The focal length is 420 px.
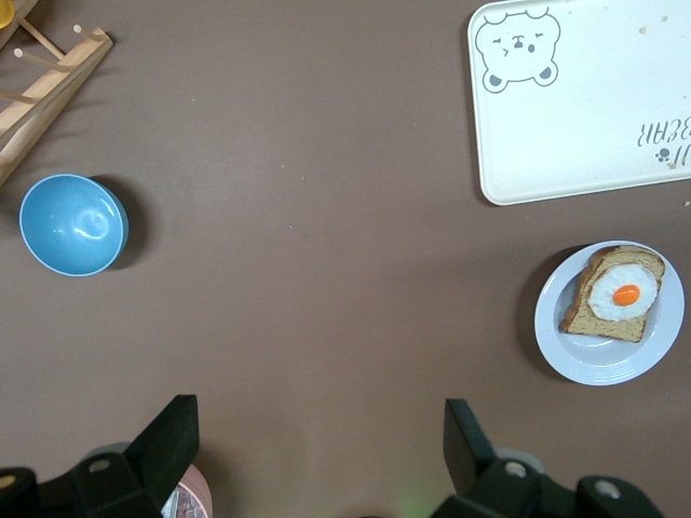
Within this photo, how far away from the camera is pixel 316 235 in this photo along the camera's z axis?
23.90 inches

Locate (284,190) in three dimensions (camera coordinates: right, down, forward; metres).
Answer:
(-0.091, -0.104, 0.595)

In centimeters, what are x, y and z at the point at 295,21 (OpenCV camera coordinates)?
(-7.2, -32.4, 55.5)

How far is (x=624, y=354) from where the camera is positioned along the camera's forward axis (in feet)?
2.055

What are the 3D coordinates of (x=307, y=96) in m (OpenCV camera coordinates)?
(-0.057, -0.229, 0.572)

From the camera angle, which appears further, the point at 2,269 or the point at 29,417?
the point at 29,417

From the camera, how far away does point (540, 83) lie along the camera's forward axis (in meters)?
0.575

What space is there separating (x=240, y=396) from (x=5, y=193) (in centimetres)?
44.4

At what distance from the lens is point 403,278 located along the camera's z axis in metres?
0.622

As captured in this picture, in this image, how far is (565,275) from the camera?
1.952 feet

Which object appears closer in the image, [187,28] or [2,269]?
[187,28]

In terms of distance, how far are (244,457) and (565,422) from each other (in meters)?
0.520

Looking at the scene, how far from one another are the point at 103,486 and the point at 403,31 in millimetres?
604

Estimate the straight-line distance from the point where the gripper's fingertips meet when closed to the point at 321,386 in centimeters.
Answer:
50.4

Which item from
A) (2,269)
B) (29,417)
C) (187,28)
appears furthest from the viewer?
(29,417)

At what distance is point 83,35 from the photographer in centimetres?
52.3

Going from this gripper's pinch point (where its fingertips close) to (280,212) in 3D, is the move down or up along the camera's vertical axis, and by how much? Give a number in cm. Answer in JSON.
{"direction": "up", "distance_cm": 13.6}

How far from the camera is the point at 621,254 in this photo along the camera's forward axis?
0.569 meters

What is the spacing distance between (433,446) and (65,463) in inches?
23.27

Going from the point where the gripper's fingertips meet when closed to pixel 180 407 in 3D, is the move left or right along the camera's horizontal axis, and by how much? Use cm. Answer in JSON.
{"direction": "left", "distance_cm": 4.5}

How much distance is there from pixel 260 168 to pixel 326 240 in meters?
0.137

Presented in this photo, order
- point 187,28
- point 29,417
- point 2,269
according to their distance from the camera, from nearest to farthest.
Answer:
point 187,28, point 2,269, point 29,417

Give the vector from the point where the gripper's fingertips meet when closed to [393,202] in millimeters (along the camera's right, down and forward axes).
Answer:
(74, -150, 437)

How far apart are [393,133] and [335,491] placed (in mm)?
572

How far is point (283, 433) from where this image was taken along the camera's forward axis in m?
0.663

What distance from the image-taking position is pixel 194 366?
2.098ft
